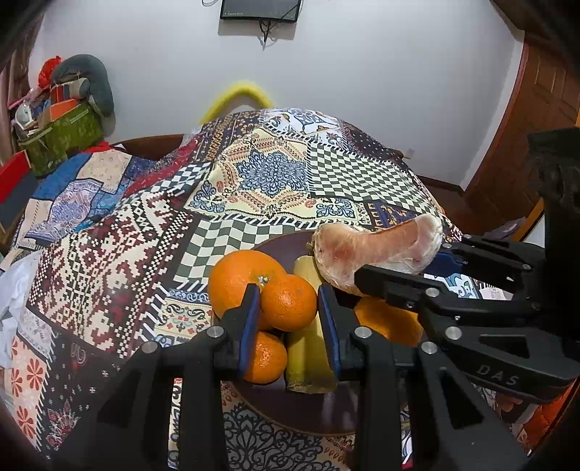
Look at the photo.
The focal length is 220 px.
To pass between the small mandarin at (288, 303) and the pomelo wedge without going around either, which side of the pomelo wedge should the fingers skim past, right or left?
Options: left | right
Answer: left
Suppose the small mandarin at (288, 303) gets towed away from the pomelo wedge. Which side of the small mandarin at (288, 303) is at the back, left or right?
Options: left | right
Answer: right
